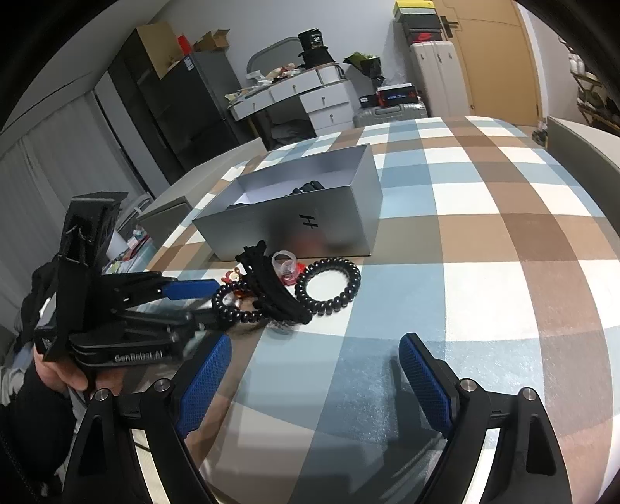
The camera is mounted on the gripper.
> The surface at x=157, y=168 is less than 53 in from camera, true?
Nope
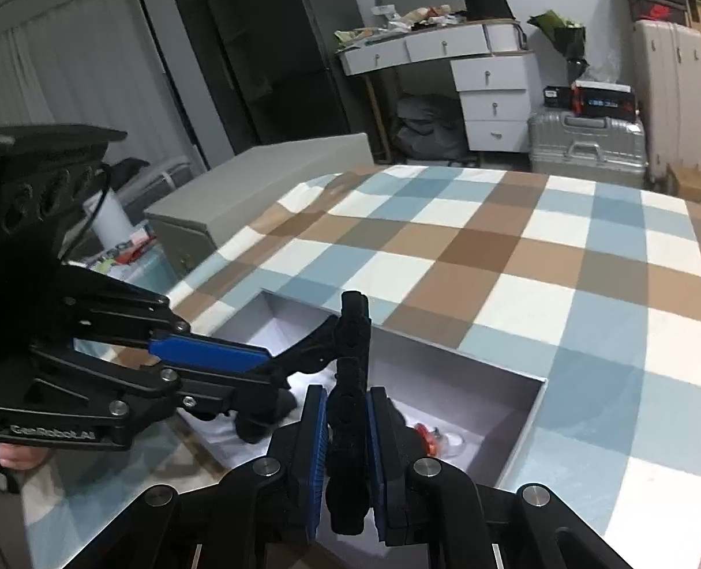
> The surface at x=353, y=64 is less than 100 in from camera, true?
Yep
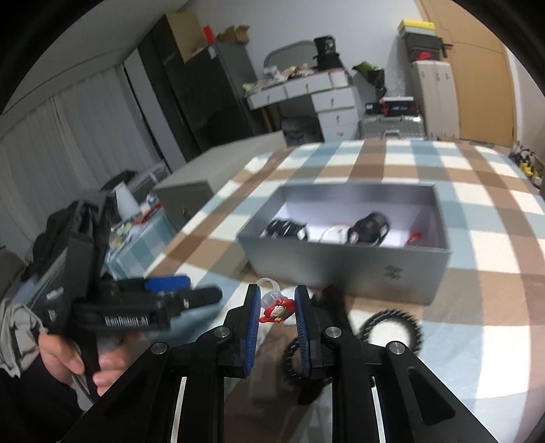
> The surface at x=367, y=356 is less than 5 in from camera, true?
Yep
